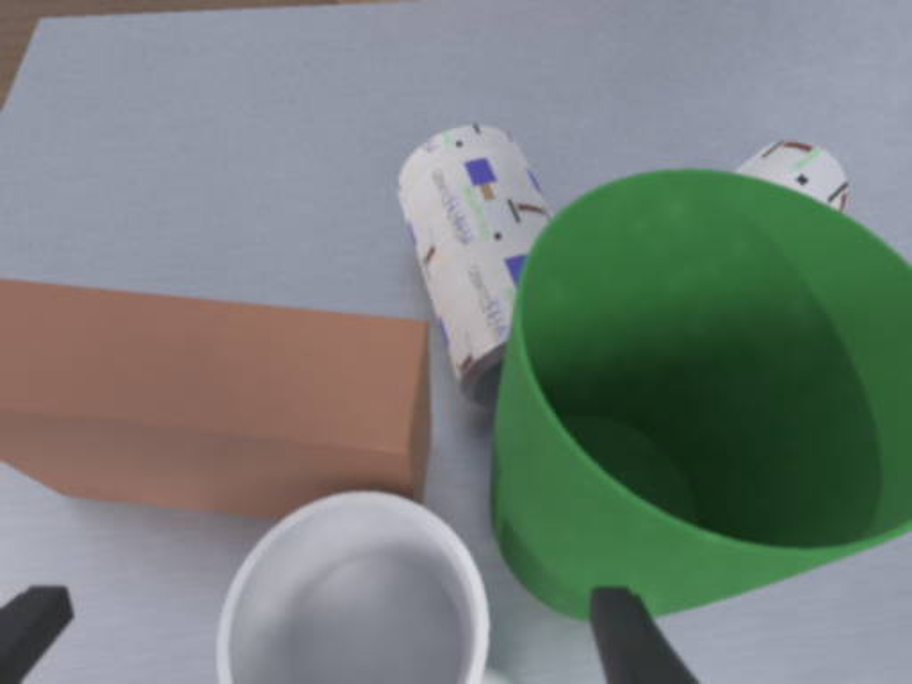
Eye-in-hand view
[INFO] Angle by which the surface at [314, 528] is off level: 90 degrees
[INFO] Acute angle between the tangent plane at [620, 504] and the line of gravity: 1 degree
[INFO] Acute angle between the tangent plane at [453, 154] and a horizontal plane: 16 degrees
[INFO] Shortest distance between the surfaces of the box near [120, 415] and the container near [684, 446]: 2.3cm
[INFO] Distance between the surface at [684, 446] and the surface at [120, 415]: 20.6cm
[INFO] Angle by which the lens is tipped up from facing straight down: 31 degrees
